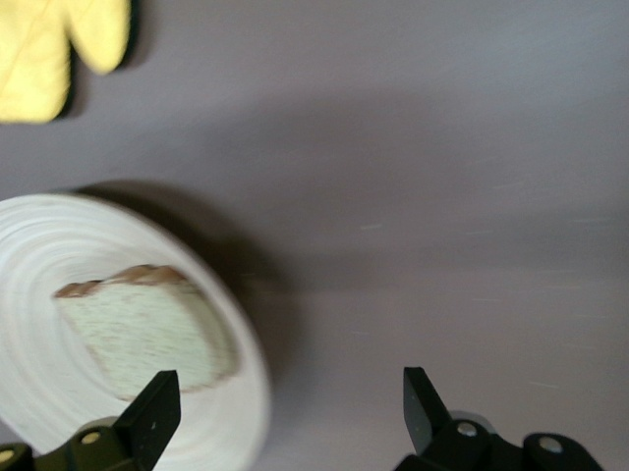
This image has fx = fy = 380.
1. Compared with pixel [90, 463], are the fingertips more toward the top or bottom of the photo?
The fingertips are nearer the top of the photo than pixel [90, 463].
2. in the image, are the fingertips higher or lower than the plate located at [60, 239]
The fingertips are lower in the image.
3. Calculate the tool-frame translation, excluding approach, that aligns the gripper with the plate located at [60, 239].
Go 19.0 cm to the left and 4.2 cm up.
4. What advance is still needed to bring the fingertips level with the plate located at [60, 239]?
About 14.1 cm.
